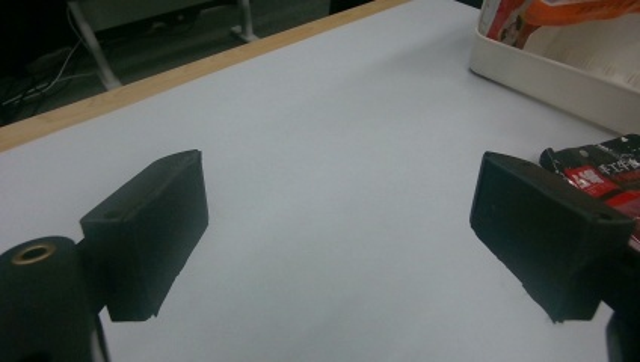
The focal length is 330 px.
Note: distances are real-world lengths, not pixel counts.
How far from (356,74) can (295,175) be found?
189 mm

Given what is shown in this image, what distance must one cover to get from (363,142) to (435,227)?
0.363ft

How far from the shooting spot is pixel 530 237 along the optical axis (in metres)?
0.076

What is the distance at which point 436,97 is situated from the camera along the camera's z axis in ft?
1.262

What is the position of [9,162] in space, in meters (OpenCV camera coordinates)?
(-0.280, -0.017, 0.294)

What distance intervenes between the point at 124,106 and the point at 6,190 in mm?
135

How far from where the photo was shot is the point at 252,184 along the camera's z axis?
0.286 m

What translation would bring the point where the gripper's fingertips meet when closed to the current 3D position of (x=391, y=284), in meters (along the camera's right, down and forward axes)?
(0.045, 0.077, 0.121)

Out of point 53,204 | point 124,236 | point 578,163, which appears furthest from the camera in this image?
point 578,163

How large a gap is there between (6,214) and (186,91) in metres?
0.199

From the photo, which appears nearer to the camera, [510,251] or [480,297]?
[510,251]

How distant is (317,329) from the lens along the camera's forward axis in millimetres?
206

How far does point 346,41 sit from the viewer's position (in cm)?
47.3

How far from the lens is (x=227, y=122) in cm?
34.1

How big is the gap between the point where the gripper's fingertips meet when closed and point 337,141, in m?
0.223

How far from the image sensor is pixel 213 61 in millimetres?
446

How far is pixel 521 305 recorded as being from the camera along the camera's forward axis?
0.222 metres

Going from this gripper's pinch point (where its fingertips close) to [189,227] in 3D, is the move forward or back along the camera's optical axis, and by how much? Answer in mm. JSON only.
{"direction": "back", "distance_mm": 22}

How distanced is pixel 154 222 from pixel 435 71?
1.406 feet

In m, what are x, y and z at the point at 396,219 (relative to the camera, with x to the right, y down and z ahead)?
(0.062, 0.031, 0.265)

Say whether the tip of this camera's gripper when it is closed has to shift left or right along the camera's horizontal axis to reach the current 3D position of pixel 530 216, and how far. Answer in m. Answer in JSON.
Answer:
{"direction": "right", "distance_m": 0.044}

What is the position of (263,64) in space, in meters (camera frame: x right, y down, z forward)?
(-0.073, -0.152, 0.422)

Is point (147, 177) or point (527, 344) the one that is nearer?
point (147, 177)

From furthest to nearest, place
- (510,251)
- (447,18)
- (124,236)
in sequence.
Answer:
(447,18)
(510,251)
(124,236)

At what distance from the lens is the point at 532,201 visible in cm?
7.5

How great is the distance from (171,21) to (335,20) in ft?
5.748
